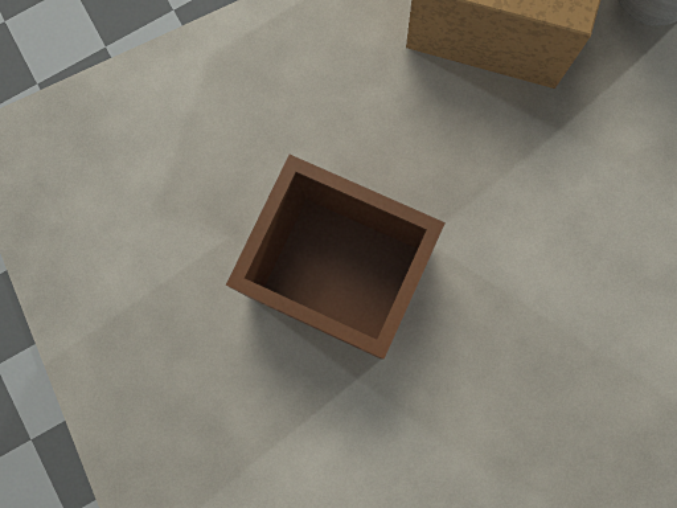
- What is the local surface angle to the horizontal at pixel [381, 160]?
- Approx. 0 degrees.
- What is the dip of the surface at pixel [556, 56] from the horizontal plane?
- Approx. 90 degrees.
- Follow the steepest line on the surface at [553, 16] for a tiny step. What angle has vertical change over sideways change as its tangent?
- Approx. 2 degrees.
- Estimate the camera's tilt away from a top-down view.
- Approx. 9 degrees.
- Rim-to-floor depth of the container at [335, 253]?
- Approx. 5.2 cm.
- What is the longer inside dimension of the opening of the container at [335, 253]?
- Approx. 6.0 cm.
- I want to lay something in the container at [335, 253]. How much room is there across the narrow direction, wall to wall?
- Approx. 5.0 cm.
